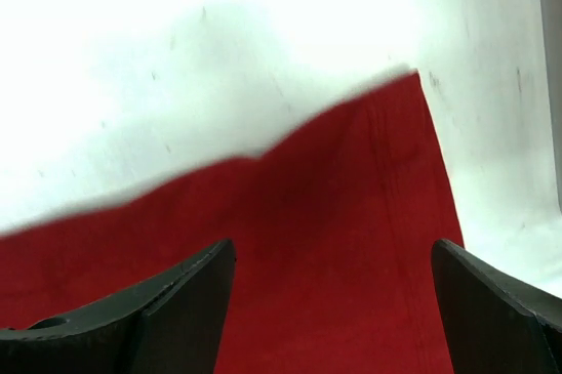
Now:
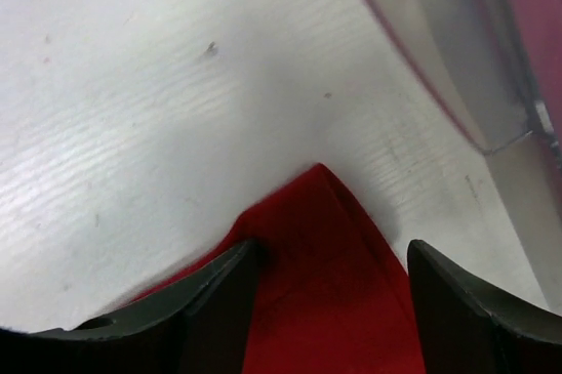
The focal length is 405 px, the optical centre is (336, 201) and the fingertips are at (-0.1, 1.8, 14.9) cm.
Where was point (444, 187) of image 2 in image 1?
[497, 78]
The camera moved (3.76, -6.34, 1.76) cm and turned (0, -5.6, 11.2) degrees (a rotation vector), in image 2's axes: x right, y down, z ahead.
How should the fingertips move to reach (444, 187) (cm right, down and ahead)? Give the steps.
Match in image 1: (497, 78)
Lens distortion: small
With the camera's turn undone = (497, 78) rotated by (0, 5.6, -11.2) degrees = (516, 39)
Parallax in y = 39 - 187 = -148 px
Pixels from centre = 39 - 201 = -162 px
Depth = (focal length * move down - pixels from centre * move ahead) / parallax = (405 * (-6.34) - (-162) * 1.76) / (-148) = (-2567.7 - (-285.12)) / (-148) = -2282.58 / (-148) = 15.4 cm
Right of the camera = (x - centre x) * depth / focal length = (444 - 336) * 15.4 / 405 = 4.1 cm
Down from the camera = (y - centre y) * depth / focal length = (187 - 201) * 15.4 / 405 = -0.5 cm
From the fingertips = (right, down, depth) - fingertips = (4.1, -0.5, 15.4) - (-0.1, 1.8, 14.9) = (4.2, -2.3, 0.5) cm
Would the fingertips close on that exact spot? no
